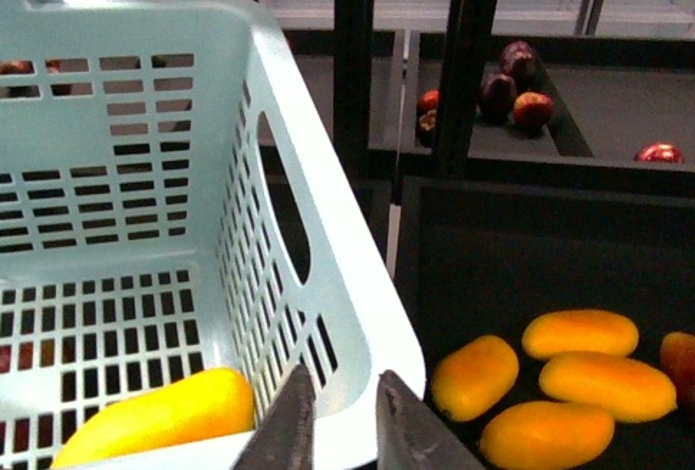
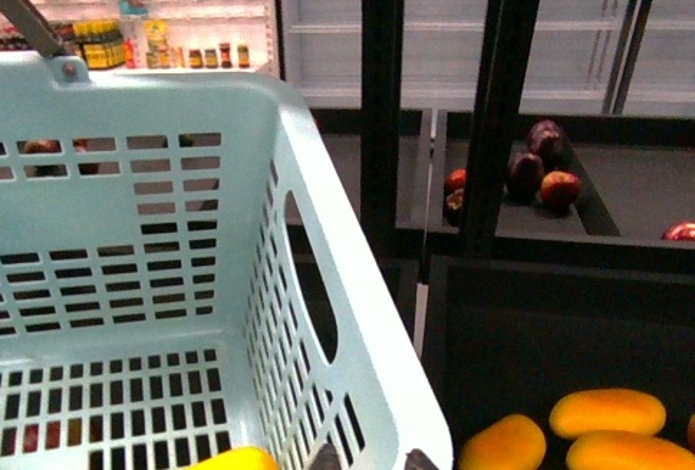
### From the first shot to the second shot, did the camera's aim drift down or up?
up

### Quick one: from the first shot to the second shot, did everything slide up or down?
down

